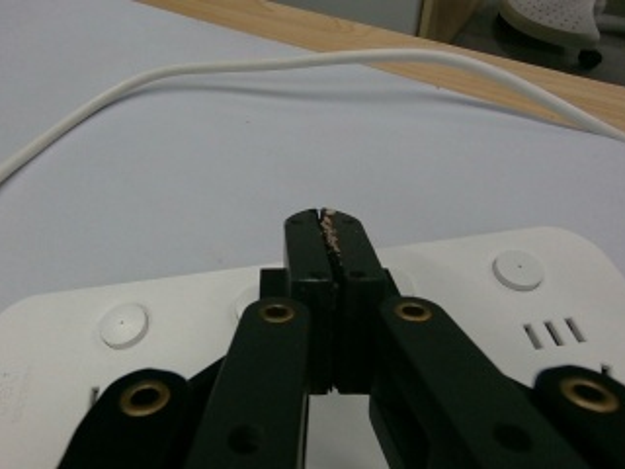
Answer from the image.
Which of these is closer to the viewer: the spot at (147, 190) or the spot at (61, 323)?
The spot at (61, 323).

Which of these is closer to the viewer: the spot at (483, 145) or the spot at (75, 407)?
The spot at (75, 407).

Which of these is closer to the viewer: the spot at (245, 96) or the spot at (38, 213)?
The spot at (38, 213).

What's the depth to the spot at (14, 434)? Answer in inches.
About 4.1 inches.

Tell me the distance between the spot at (483, 145) and the spot at (75, 407). Answer in inches.
About 8.5 inches.

